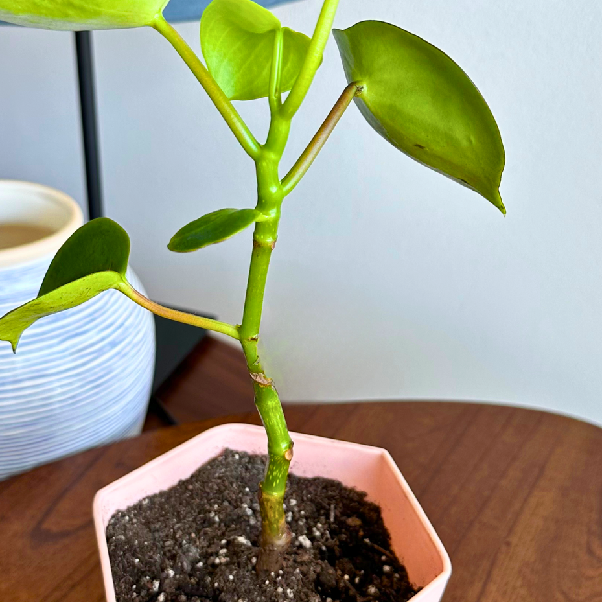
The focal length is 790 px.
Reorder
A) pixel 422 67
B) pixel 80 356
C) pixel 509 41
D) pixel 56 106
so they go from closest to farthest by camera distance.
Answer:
pixel 422 67, pixel 80 356, pixel 509 41, pixel 56 106

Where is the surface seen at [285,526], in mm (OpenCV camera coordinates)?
(-7, 102, 365)

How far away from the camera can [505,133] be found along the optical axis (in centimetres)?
68

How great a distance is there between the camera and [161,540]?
370 mm

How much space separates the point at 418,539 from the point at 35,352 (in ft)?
0.90

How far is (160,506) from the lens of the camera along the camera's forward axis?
1.27ft

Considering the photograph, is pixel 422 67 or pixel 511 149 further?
pixel 511 149

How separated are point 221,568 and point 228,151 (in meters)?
0.54

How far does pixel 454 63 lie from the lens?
0.26 meters

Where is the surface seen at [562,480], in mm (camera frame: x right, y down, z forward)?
(180, 123, 563)

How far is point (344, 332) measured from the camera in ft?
2.87

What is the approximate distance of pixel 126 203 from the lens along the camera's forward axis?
0.93 metres

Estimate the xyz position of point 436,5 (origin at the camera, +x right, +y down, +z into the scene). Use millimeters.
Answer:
(112, -244, 651)

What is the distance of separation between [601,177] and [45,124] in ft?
2.08

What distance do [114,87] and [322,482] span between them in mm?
586

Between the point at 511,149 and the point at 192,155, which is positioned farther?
the point at 192,155

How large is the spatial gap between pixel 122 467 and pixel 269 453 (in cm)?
26

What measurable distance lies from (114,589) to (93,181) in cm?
44

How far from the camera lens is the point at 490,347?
31.1 inches

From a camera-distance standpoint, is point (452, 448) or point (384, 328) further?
point (384, 328)

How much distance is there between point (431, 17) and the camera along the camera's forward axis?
25.9 inches

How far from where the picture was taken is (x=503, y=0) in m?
0.63

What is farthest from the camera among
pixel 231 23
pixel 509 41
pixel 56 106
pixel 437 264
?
pixel 56 106
